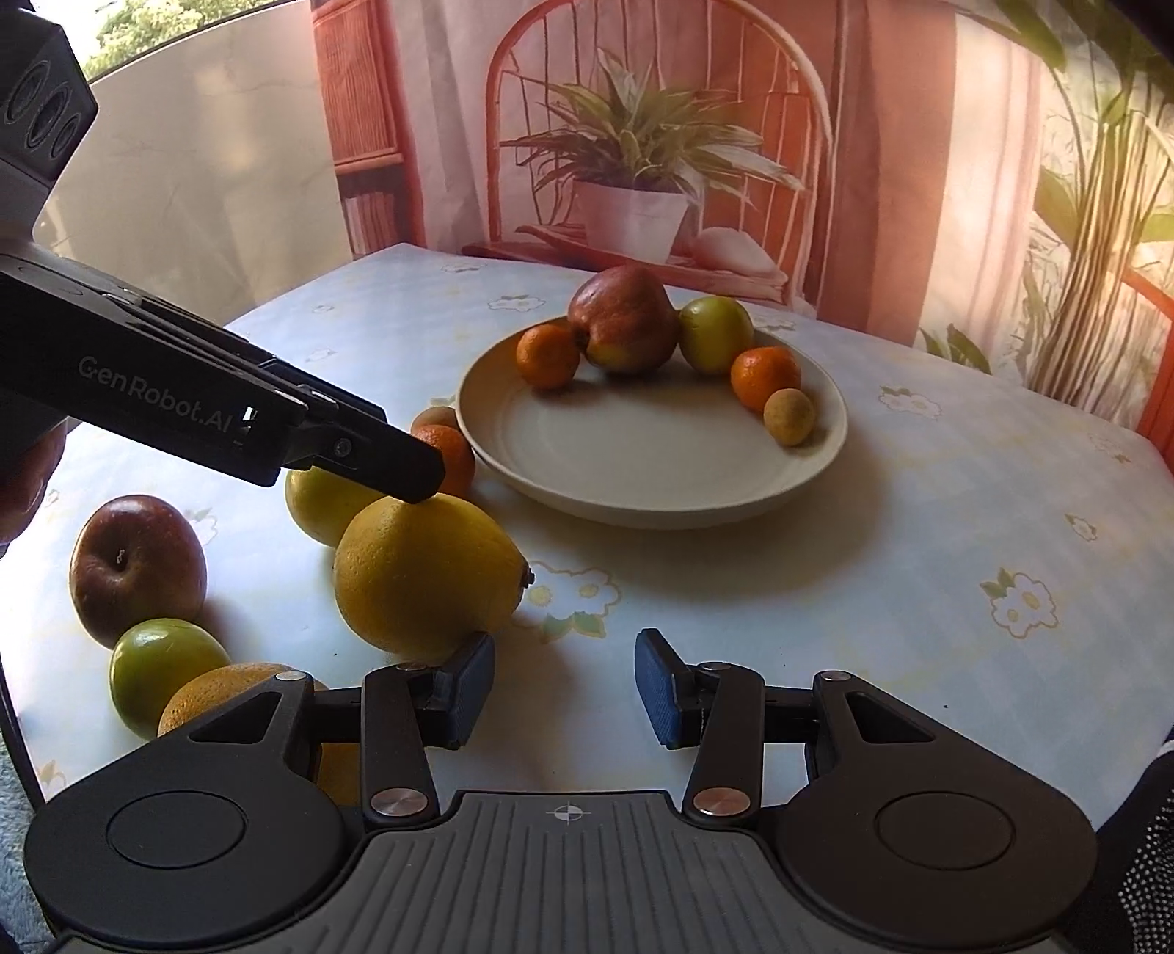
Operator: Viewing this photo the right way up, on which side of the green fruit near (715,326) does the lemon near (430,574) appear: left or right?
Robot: Left.
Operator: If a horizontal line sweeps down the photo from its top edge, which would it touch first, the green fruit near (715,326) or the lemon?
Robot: The green fruit.
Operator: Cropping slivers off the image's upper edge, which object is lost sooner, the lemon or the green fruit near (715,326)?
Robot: The green fruit.
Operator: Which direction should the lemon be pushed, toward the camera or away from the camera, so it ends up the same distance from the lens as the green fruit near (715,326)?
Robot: Away from the camera.
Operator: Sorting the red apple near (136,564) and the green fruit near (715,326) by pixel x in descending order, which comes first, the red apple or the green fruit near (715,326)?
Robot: The green fruit.
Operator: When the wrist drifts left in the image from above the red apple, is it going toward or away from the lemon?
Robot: Away from.
